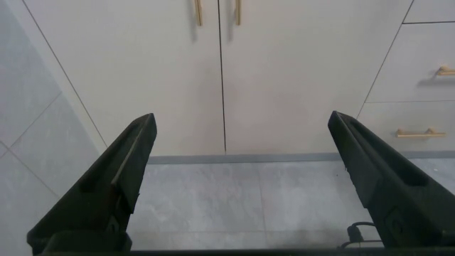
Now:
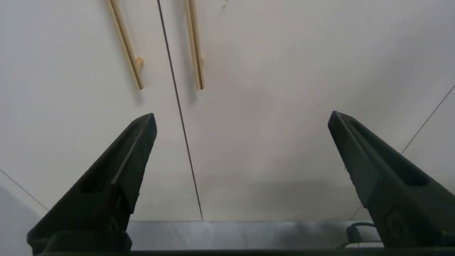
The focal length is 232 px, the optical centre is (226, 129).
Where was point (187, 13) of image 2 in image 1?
out of view
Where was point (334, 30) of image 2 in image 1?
out of view
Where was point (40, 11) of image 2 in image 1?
out of view
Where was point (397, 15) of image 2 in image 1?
out of view
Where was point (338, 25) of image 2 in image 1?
out of view
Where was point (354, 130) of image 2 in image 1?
on the gripper
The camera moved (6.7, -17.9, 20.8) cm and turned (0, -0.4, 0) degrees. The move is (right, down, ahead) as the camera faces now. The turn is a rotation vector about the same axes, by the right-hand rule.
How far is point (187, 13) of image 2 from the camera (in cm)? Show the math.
Same point in image 1: out of view, so can't triangulate
Depth by eye ≈ 23.7 cm
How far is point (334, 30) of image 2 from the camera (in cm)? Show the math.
Same point in image 1: out of view, so can't triangulate
Depth by eye ≈ 26.0 cm
